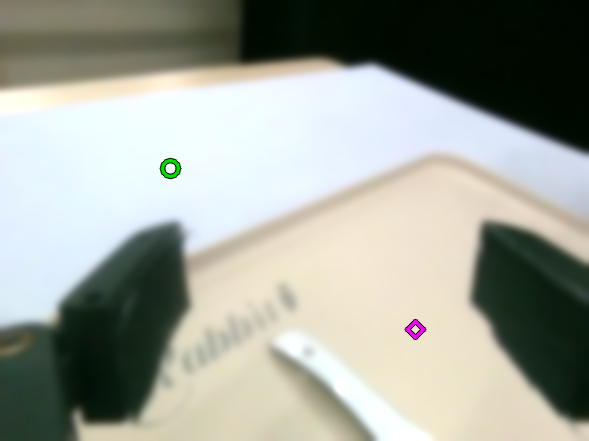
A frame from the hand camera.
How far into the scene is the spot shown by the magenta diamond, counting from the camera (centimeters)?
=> 21.7 cm.
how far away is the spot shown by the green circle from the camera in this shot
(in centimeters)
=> 30.3 cm.
